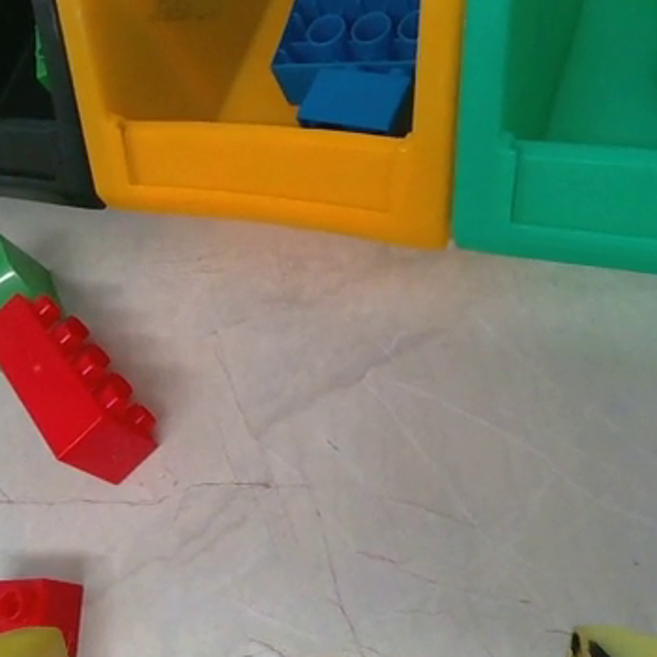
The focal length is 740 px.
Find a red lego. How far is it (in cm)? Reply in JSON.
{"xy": [81, 408], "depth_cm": 21.7}
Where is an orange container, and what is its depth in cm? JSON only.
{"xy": [173, 19], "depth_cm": 24.6}
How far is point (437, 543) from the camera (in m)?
0.199
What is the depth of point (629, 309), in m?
0.204
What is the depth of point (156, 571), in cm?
22.5
